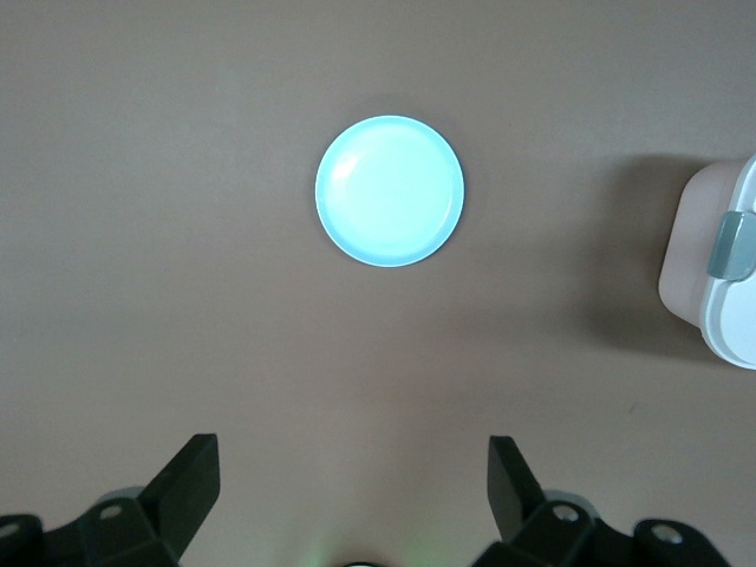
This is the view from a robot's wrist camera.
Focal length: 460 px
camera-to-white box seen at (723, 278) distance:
43.8 cm.
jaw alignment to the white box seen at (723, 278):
Right: 34.0 cm / up: 4.8 cm.
